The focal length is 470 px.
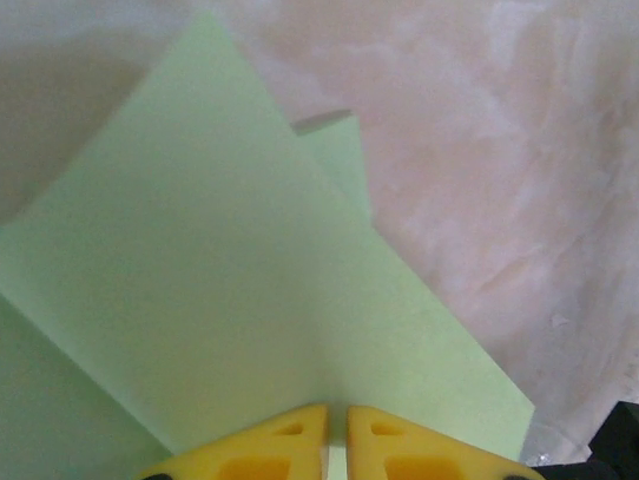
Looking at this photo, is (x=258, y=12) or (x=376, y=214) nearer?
(x=258, y=12)

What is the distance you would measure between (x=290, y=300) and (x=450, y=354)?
55 mm

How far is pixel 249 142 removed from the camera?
0.224 feet

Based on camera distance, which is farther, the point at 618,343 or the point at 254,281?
the point at 618,343

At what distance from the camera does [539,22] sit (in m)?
0.107

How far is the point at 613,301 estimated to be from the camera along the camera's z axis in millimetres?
190

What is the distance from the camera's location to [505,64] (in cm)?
10.3

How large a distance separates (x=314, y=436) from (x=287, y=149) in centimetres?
4.6

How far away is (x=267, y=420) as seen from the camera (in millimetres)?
82

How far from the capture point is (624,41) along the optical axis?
0.446 ft

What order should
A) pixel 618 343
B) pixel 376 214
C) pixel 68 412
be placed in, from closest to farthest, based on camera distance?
pixel 68 412 → pixel 376 214 → pixel 618 343

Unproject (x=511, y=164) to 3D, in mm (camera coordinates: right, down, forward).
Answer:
(48, -19, 115)

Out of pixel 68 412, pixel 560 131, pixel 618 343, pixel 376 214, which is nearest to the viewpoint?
pixel 68 412

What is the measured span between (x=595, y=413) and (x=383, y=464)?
0.205 m

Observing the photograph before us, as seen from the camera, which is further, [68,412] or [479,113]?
[479,113]

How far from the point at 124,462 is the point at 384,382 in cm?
5.3

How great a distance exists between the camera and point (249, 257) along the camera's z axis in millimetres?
72

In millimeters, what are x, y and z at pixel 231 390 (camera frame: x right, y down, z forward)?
(-14, 25, 76)

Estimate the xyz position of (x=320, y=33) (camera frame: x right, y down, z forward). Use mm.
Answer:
(0, -32, 73)

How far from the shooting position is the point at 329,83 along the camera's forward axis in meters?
0.076

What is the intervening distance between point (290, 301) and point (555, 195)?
0.096 metres

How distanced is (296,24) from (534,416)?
0.541ft

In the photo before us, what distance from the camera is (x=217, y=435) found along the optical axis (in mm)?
76
